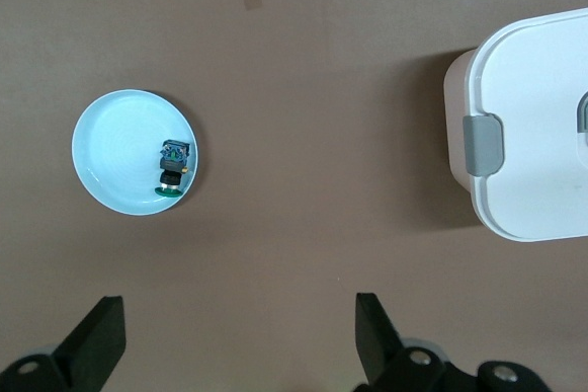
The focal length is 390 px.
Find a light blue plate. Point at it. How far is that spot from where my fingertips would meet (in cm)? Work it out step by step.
Where the fingertips would meet: pixel (242, 301), depth: about 16.4 cm
Light blue plate: pixel (120, 133), depth: about 57.5 cm
Ahead = object depth - fingertip depth = 57.5 - 16.4 = 41.1 cm
Right of the fingertips: about -20.5 cm
Down from the fingertips: about -9.2 cm
Straight-line distance = sqrt(ahead^2 + right^2 + down^2) = sqrt(41.1^2 + (-20.5)^2 + (-9.2)^2) = 46.8 cm
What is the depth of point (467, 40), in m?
0.529
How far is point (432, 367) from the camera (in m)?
0.099
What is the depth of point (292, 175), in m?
0.577
